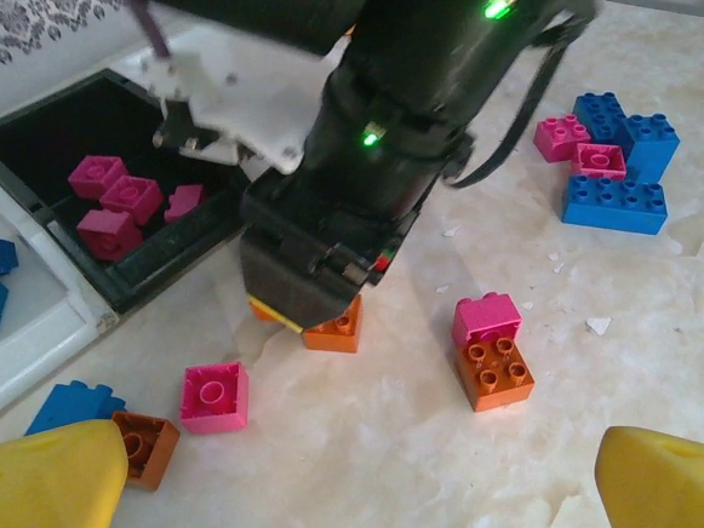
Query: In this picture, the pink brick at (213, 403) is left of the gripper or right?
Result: left
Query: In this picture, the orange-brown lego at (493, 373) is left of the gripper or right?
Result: right
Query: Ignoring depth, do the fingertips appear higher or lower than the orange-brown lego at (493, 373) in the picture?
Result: lower
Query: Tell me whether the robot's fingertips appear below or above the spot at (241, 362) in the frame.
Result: below
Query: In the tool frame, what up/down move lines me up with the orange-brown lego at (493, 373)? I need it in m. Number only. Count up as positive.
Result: -0.084
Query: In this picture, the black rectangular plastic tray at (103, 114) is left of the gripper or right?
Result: left
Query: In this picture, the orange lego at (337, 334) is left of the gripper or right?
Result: left
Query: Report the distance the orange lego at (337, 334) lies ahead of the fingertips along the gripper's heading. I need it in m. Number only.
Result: 0.165
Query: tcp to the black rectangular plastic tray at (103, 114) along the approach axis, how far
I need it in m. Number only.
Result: 0.332
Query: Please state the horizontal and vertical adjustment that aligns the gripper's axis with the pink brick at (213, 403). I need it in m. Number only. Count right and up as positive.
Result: (-0.077, -0.100)
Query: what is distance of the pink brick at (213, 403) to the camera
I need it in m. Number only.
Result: 0.252
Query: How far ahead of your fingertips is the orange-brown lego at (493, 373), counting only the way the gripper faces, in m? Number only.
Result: 0.133
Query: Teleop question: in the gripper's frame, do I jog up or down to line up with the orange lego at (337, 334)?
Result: down
